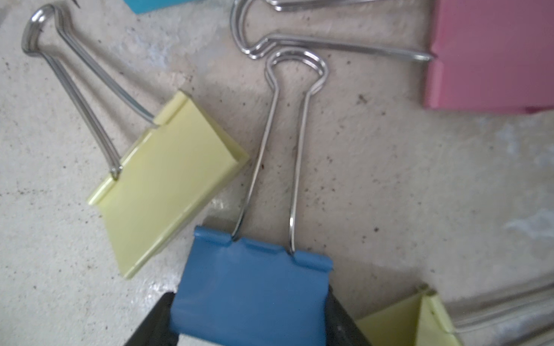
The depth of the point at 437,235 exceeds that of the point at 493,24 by 2.0 cm.
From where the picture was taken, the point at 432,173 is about 9.6 cm away.
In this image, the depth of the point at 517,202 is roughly 9.7 cm.
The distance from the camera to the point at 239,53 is 9.1 cm.
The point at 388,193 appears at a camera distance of 9.7 cm.
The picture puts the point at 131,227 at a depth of 7.7 cm.
